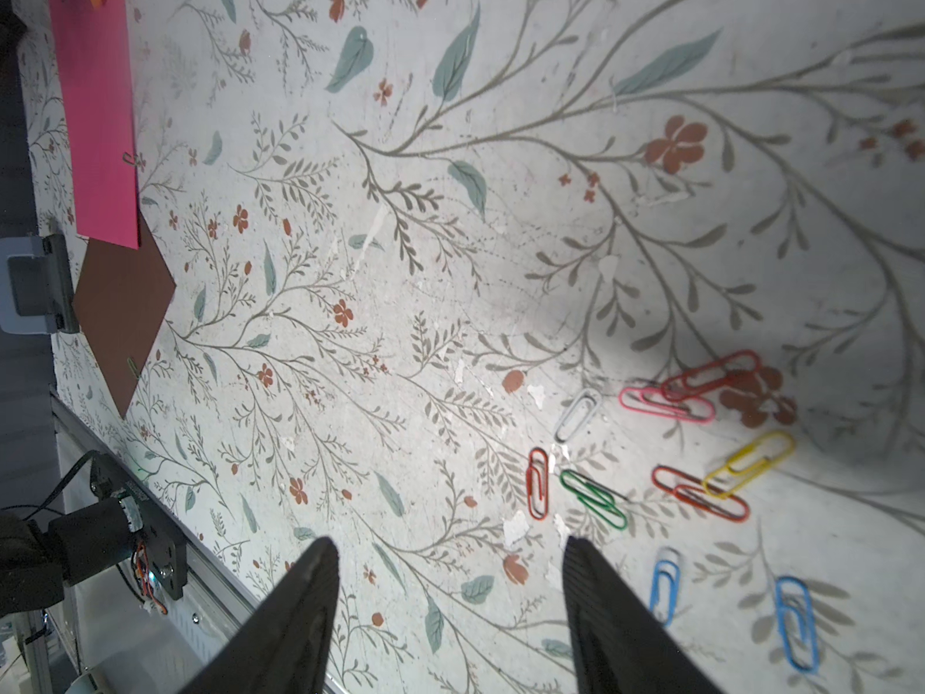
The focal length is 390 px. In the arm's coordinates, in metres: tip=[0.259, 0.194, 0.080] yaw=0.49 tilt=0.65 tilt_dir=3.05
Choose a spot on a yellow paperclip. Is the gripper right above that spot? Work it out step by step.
Yellow paperclip: pixel (750, 471)
Going straight down, the gripper lands at: (554, 455)
Offset right in the image ~ 0.062 m
Offset up in the image ~ 0.009 m (as if seen from straight overhead; perspective puts the point's pixel below the landing spot)
Image right, in the arm's axes = (cos(yaw), sin(yaw)) = (cos(0.49), sin(0.49)) = (0.882, 0.471)
Image up, in the arm's axes = (-sin(yaw), cos(yaw)) = (-0.471, 0.882)
Move = offset right * image right + offset up * image up = 0.062 * (0.882, 0.471) + 0.009 * (-0.471, 0.882) = (0.050, 0.037) m
Goal = tip + move = (0.259, 0.194) + (0.050, 0.037) = (0.309, 0.231) m
Length of the move = sqrt(0.050**2 + 0.037**2) = 0.062 m
Lined up (within 0.02 m)? 0.062 >= 0.02, so no
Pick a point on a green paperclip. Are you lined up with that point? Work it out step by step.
Green paperclip: pixel (598, 498)
Going straight down, the gripper lands at: (554, 455)
Offset right in the image ~ 0.017 m
Offset up in the image ~ -0.013 m
Image right, in the arm's axes = (cos(yaw), sin(yaw)) = (cos(0.49), sin(0.49)) = (0.882, 0.471)
Image up, in the arm's axes = (-sin(yaw), cos(yaw)) = (-0.471, 0.882)
Move = offset right * image right + offset up * image up = 0.017 * (0.882, 0.471) + (-0.013) * (-0.471, 0.882) = (0.021, -0.003) m
Goal = tip + move = (0.259, 0.194) + (0.021, -0.003) = (0.280, 0.191) m
Length of the move = sqrt(0.021**2 + (-0.003)**2) = 0.021 m
Lined up (within 0.02 m)? 0.021 >= 0.02, so no
